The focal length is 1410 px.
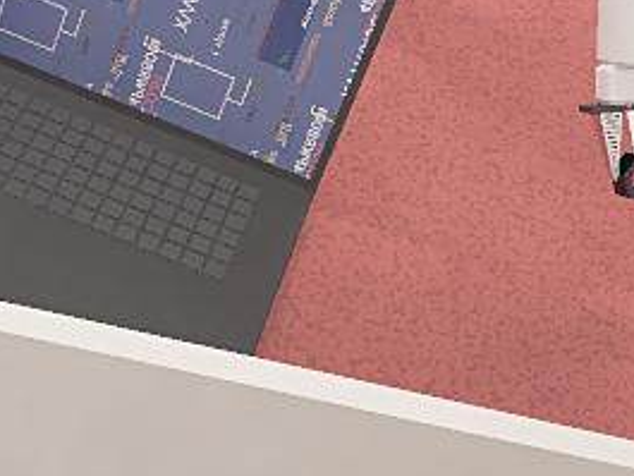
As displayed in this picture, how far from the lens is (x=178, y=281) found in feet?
3.639

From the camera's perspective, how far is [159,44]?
1185 mm

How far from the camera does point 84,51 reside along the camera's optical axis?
1194mm

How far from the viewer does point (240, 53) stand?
118.0 centimetres

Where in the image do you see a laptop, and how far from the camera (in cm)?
(118, 94), 120.5 cm

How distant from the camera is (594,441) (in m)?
0.862

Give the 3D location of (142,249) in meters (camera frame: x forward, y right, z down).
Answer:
(1.119, -0.138, 0.009)

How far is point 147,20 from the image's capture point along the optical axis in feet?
3.865

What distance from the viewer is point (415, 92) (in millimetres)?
1370

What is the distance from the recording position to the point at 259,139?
3.956ft
